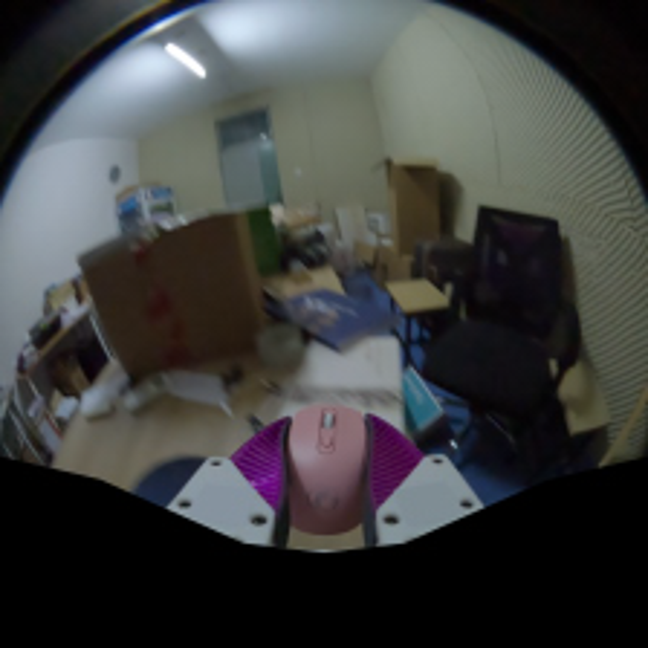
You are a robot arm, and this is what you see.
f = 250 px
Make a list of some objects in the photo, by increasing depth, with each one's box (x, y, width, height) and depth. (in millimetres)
dark blue round mat: [133, 457, 72, 49], 253 mm
white paper: [257, 336, 148, 95], 412 mm
large cardboard box: [78, 214, 185, 165], 474 mm
white paper: [162, 370, 69, 47], 475 mm
black office chair: [422, 208, 159, 272], 853 mm
green box: [246, 208, 35, 67], 996 mm
teal box: [402, 367, 44, 67], 1031 mm
wooden stool: [385, 278, 63, 86], 1376 mm
tall cardboard box: [385, 159, 55, 96], 1662 mm
white box: [367, 211, 24, 26], 3075 mm

